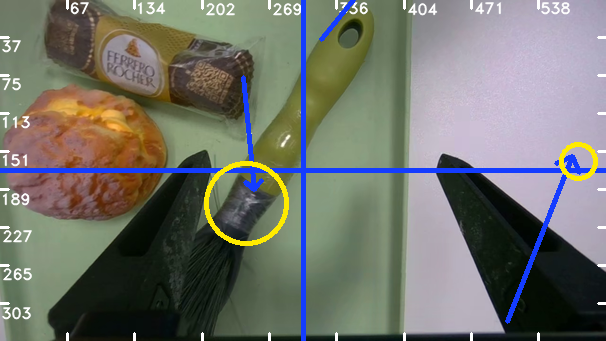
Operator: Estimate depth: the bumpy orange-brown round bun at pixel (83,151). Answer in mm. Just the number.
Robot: 146
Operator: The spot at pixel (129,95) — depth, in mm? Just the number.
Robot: 193
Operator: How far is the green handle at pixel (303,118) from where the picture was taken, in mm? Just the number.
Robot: 165
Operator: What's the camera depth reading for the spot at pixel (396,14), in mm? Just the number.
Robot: 182
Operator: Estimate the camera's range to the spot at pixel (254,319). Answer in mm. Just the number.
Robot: 210
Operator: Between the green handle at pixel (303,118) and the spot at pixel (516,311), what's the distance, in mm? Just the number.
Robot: 122
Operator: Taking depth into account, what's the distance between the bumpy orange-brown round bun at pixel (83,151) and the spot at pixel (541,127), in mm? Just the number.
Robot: 260
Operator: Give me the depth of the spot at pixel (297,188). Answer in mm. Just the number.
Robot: 197
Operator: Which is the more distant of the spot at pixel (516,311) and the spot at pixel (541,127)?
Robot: spot at pixel (541,127)
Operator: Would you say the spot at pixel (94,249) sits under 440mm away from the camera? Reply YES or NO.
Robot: YES
